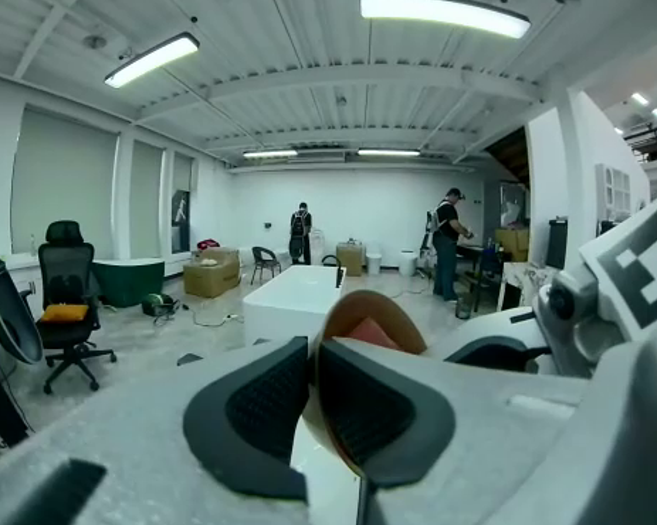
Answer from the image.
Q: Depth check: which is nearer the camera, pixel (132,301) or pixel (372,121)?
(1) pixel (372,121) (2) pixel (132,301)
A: (2) pixel (132,301)
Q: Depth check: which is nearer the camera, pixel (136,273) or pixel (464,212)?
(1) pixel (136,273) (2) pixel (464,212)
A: (1) pixel (136,273)
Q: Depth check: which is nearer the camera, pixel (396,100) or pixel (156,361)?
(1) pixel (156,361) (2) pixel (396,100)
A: (1) pixel (156,361)
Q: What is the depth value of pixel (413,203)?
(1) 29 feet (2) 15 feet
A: (2) 15 feet
